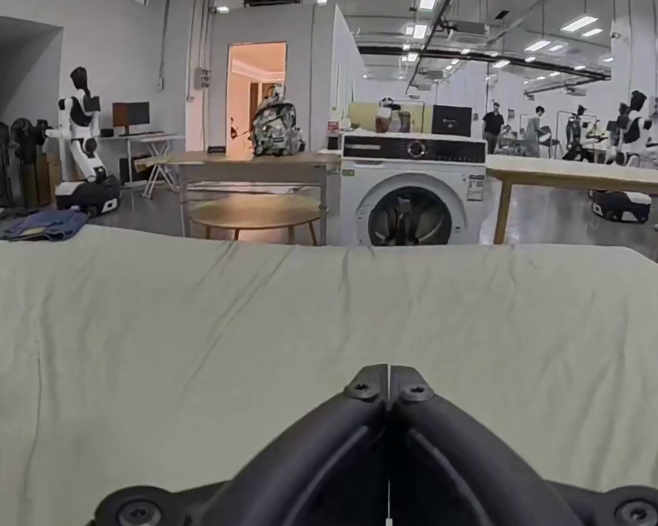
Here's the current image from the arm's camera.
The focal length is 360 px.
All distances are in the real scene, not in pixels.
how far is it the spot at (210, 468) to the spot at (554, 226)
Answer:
Best guess: 3.94 m.
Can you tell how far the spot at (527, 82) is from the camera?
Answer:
6.38 m, roughly.
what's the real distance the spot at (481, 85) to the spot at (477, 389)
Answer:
8.14 m
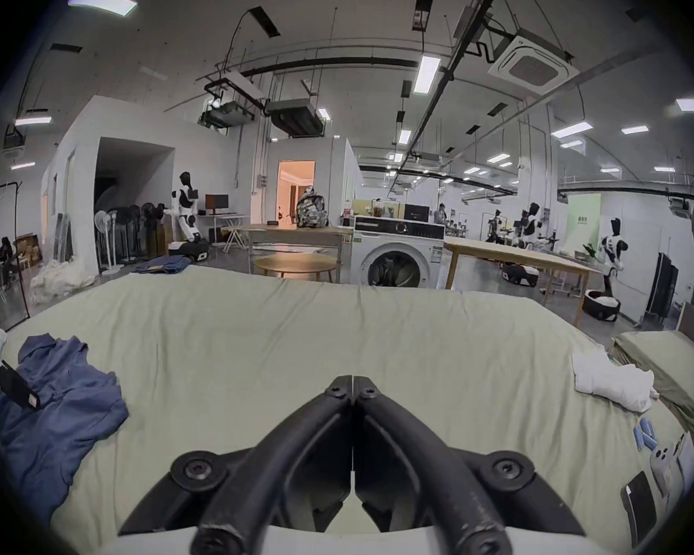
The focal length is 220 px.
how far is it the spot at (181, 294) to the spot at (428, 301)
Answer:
Best guess: 0.89 m.
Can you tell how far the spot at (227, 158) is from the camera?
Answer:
5.17 m, roughly.
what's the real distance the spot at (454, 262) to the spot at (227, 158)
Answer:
6.46 m
